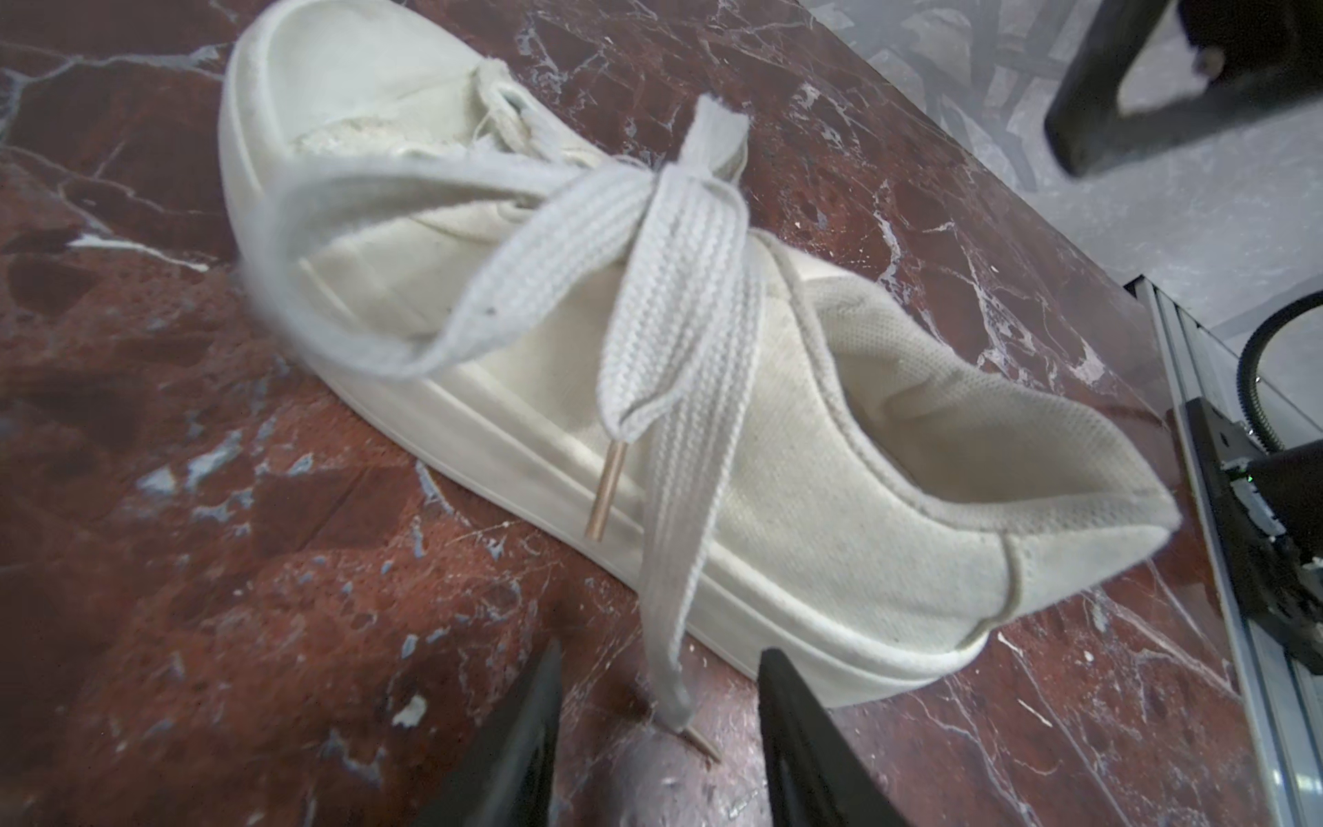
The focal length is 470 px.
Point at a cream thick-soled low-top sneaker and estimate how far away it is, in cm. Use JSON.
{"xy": [535, 300], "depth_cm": 6.2}
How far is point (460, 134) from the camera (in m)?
0.126
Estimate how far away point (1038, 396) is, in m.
0.102
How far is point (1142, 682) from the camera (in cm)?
20.1
